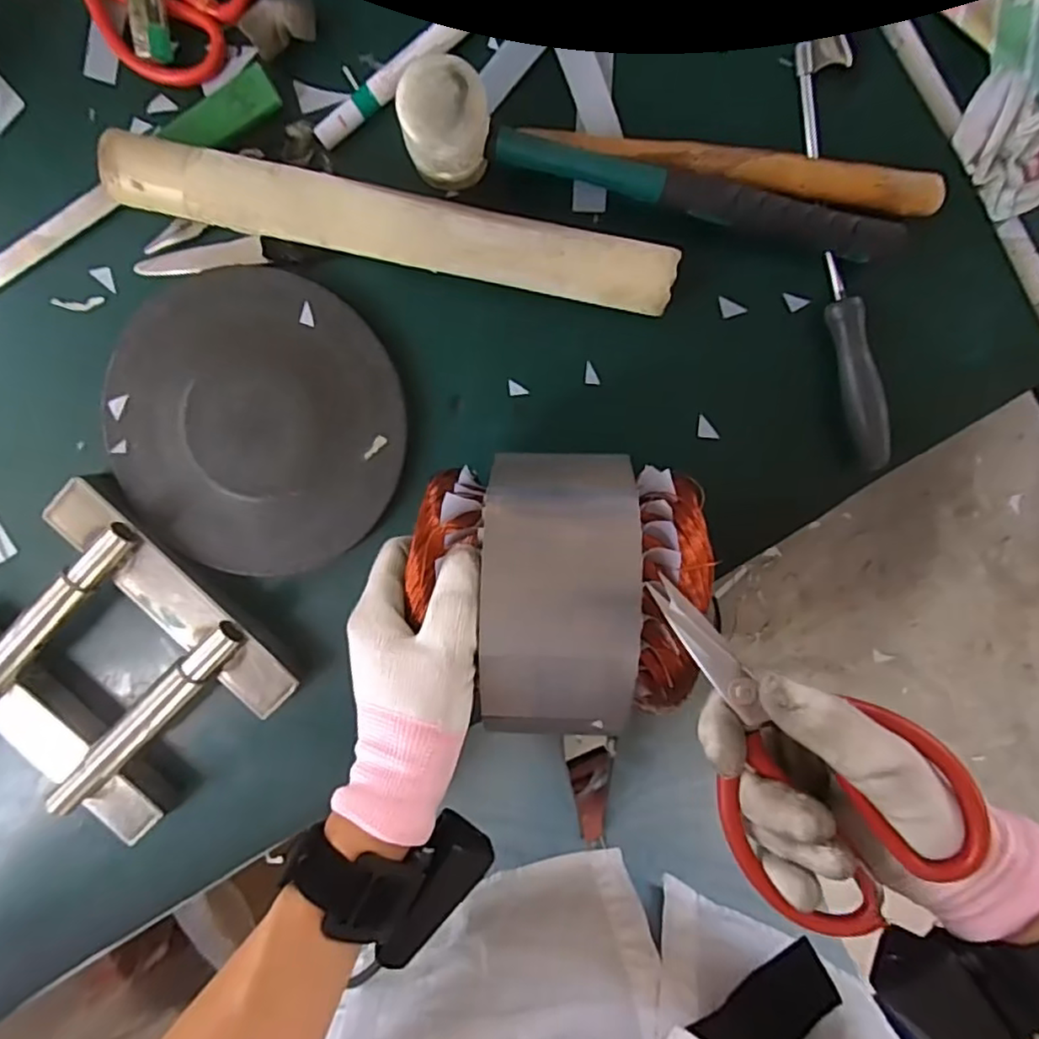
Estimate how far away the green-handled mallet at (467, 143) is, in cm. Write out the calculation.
Edges: (404, 72), (892, 254)
Real span parallel to the image plane ≈ 29.3 cm
Apparent span = √((892 − 404)² + (254 − 72)²) = 521 px
Focal length ≈ 640 px
Distance = focal length × real span / apparent span = 640 × 29.3 / 521 = 36.0 cm
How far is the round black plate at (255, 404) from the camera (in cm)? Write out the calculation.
Edges: (255, 267), (255, 578)
Real span parallel to the image plane ≈ 20.5 cm
Apparent span = 578 − 267 = 311 px
Distance = focal length × real span / apparent span = 640 × 20.5 / 311 = 42.2 cm
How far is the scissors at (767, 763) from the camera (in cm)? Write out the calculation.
Edges: (661, 614), (986, 805)
Real span parallel to the image plane ≈ 16.2 cm
Apparent span = √((986 − 661)² + (805 − 614)²) = 377 px
Distance = focal length × real span / apparent span = 640 × 16.2 / 377 = 27.5 cm
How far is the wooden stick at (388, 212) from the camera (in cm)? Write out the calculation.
Edges: (96, 164), (672, 286)
Real span parallel to the image plane ≈ 35.5 cm
Apparent span = √((672 − 96)² + (286 − 164)²) = 589 px
Distance = focal length × real span / apparent span = 640 × 35.5 / 589 = 38.6 cm
